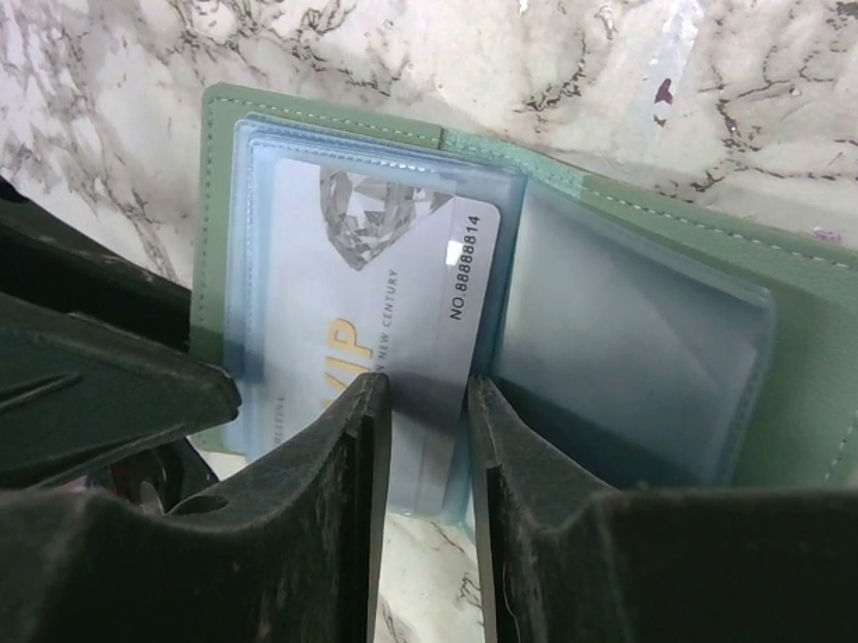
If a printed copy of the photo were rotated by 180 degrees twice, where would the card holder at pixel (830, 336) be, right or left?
right
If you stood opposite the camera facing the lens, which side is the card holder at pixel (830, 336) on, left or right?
left
